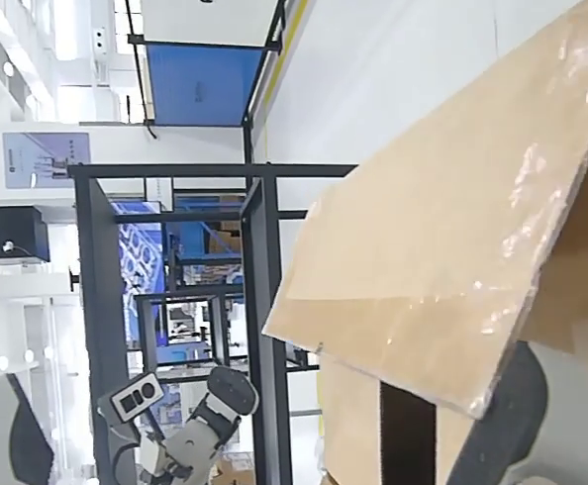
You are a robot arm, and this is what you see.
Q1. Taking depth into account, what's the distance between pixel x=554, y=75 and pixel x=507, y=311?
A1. Roughly 2.7 in.

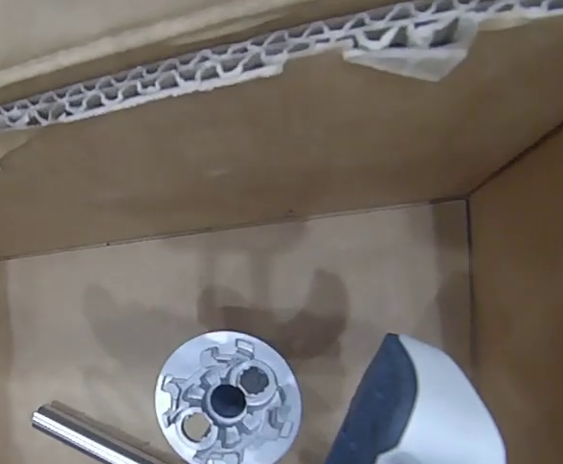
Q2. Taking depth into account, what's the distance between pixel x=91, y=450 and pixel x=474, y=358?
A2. Roughly 7.6 in.

